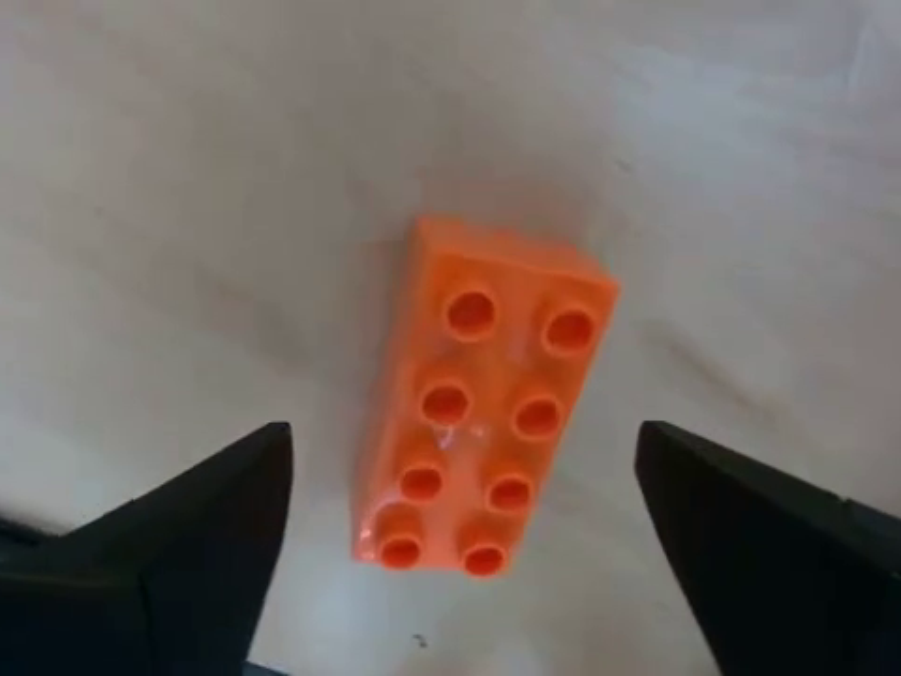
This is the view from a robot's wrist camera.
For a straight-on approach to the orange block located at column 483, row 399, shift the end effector 0.002 m right and 0.012 m up.
